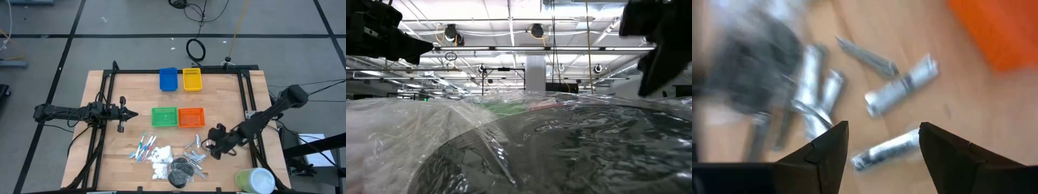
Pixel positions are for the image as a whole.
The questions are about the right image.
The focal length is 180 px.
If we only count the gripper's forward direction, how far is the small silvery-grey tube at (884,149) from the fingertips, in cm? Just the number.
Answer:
4.1
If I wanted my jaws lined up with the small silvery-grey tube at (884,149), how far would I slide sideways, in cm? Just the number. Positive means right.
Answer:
0.7
